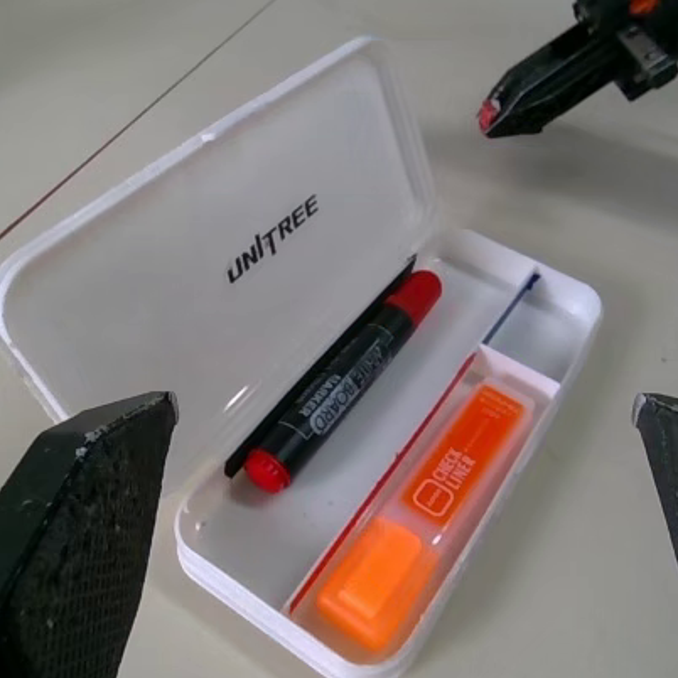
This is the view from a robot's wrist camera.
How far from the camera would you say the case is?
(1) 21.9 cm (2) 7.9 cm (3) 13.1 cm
(1)
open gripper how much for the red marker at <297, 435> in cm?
1.7 cm
